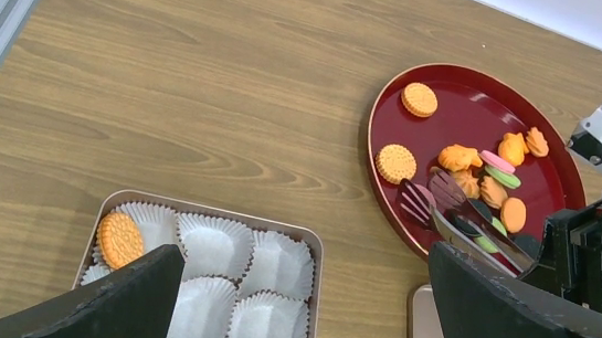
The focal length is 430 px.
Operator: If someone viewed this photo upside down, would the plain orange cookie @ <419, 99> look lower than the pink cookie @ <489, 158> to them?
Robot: yes
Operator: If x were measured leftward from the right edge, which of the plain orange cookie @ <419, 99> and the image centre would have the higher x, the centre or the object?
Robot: the centre
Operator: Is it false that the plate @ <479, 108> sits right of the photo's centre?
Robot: no
